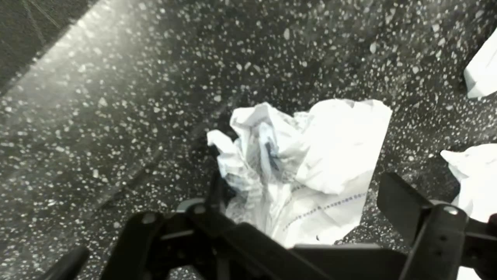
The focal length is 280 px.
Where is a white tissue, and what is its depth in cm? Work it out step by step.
Pixel: (297, 145)
Endpoints: (224, 178), (373, 170)
Span in pixels = sqrt((373 - 224)^2 + (178 - 170)^2) = 149 px
Actual span ≈ 8.6 cm
Distance from the camera = focal length * actual span / span in pixels = 280 * 8.6 / 149 = 16.2 cm
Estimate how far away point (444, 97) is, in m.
0.173
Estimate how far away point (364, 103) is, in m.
0.161
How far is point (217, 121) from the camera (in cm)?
15.8
